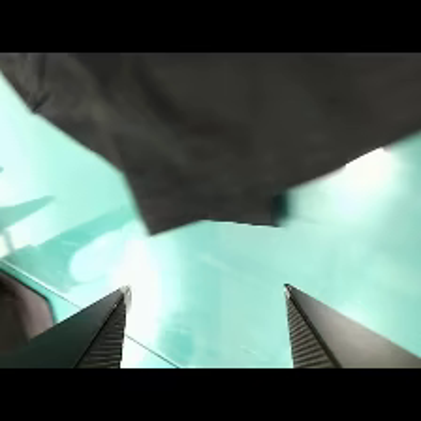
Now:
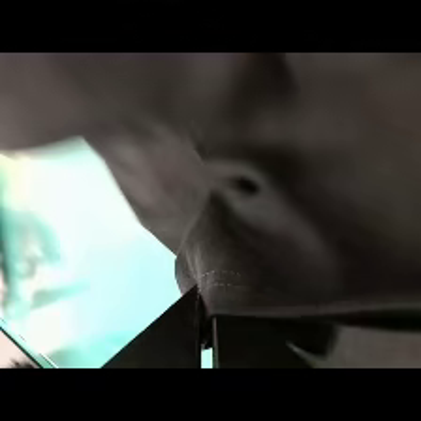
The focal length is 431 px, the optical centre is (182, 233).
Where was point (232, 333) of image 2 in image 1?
on the gripper
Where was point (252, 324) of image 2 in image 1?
on the gripper
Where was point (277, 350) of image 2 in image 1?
on the gripper
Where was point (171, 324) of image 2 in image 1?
on the gripper
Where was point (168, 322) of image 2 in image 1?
on the gripper
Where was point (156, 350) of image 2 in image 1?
on the gripper
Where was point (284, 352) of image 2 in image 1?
on the gripper
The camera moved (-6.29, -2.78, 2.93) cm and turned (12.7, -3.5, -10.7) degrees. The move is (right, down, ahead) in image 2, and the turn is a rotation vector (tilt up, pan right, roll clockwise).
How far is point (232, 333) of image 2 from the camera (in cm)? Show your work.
Match in image 1: it moves with the camera, so can't triangulate
Depth ~ 12.7 cm
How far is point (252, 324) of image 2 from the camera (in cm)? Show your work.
Match in image 1: it moves with the camera, so can't triangulate
Depth ~ 12.9 cm
